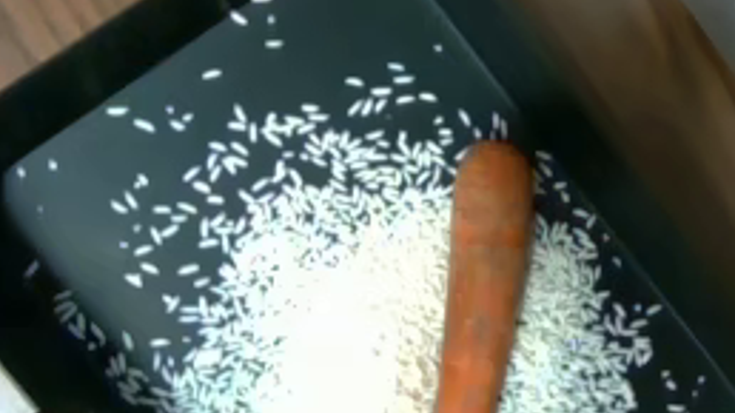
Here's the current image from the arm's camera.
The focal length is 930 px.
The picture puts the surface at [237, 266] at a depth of 33 cm.
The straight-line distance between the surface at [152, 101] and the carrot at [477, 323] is 13 cm.
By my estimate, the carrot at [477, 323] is 31 cm from the camera.
